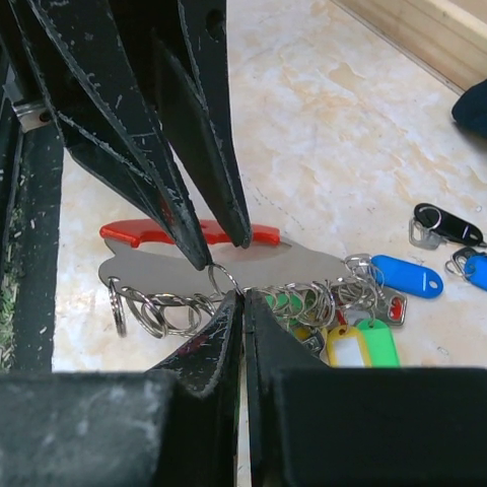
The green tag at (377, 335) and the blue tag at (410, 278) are 4.5cm apart.
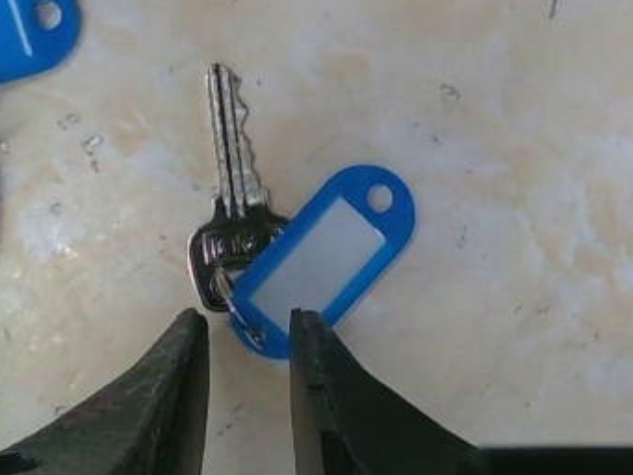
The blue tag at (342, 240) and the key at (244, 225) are 2.2cm apart.
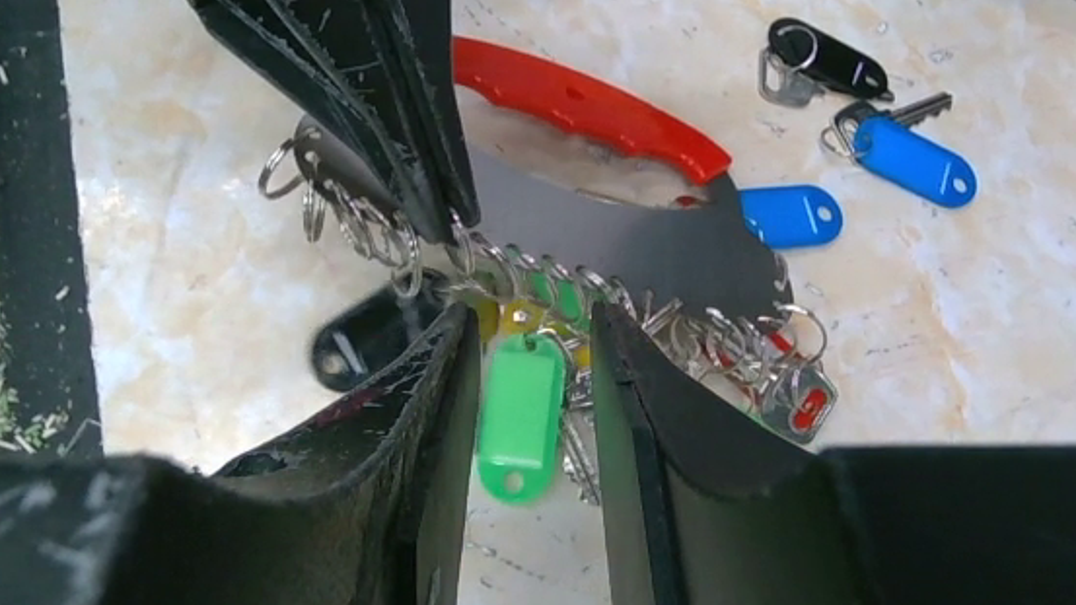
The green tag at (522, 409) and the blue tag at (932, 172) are 17.0cm apart.
